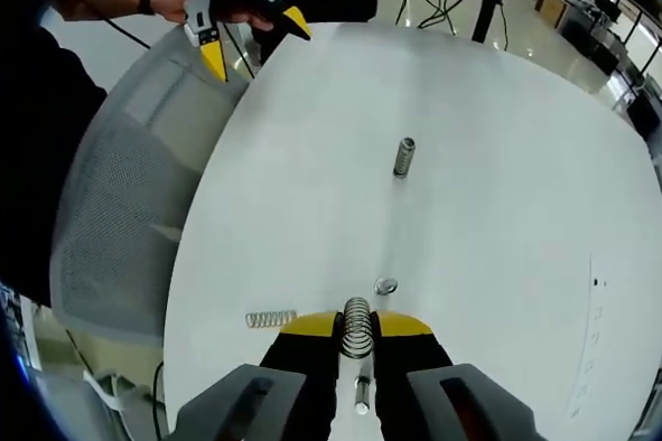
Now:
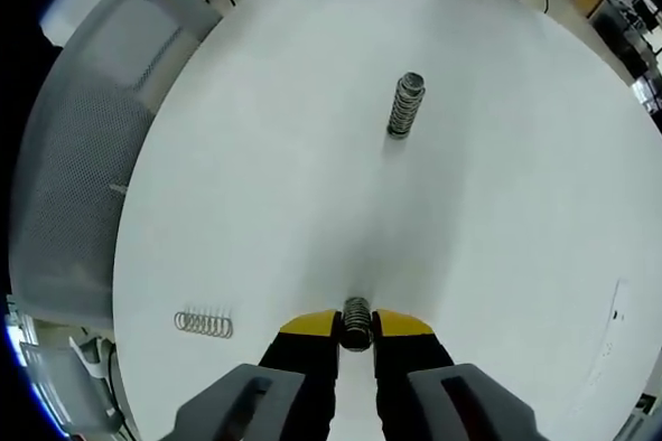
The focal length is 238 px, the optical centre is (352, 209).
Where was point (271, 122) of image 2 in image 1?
[315, 172]
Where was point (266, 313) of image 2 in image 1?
[325, 301]
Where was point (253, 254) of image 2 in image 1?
[313, 261]
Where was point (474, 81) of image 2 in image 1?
[447, 129]
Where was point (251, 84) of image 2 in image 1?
[293, 144]
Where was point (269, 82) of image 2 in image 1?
[307, 143]
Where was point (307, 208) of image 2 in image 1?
[348, 227]
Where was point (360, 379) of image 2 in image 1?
hidden
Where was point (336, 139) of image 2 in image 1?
[361, 181]
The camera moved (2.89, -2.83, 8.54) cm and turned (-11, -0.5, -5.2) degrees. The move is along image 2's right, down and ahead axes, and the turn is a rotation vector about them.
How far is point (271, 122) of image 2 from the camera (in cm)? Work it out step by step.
Match in image 1: (315, 172)
Lens distortion: too large to triangulate
Depth by eye ≈ 16.8 cm
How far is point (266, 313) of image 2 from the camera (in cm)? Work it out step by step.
Match in image 1: (325, 301)
Lens distortion: too large to triangulate
Depth by eye ≈ 14.5 cm
